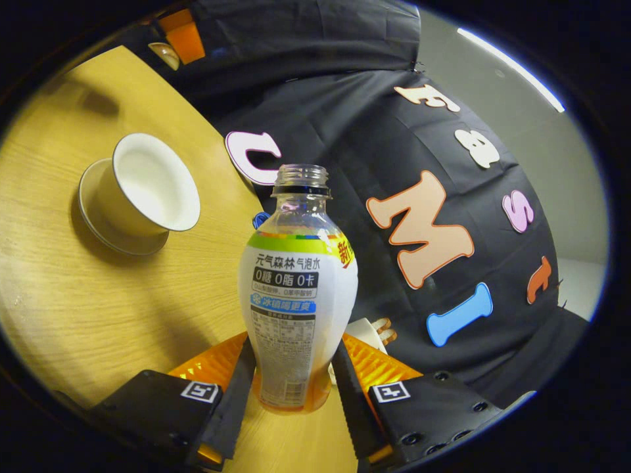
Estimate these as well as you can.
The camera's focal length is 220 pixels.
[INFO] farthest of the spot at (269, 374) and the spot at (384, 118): the spot at (384, 118)
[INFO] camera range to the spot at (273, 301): 0.08 meters
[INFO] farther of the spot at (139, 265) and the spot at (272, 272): the spot at (139, 265)
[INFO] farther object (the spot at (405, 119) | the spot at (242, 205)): the spot at (405, 119)
